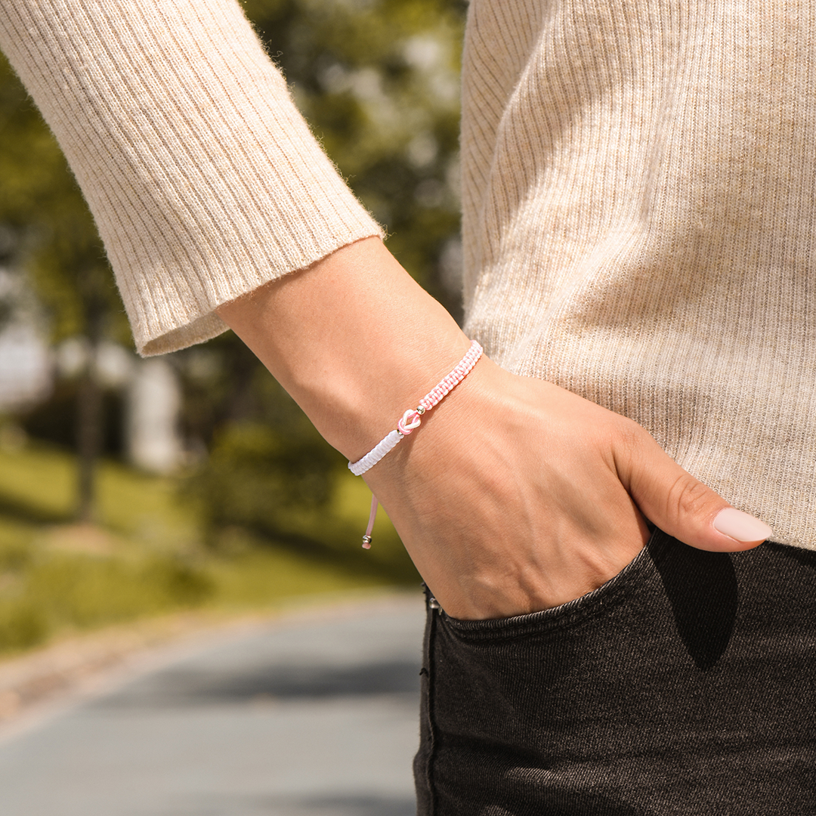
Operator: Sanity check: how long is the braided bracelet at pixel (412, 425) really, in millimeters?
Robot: 76 mm
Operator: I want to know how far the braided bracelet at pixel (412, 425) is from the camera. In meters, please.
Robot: 0.542 m
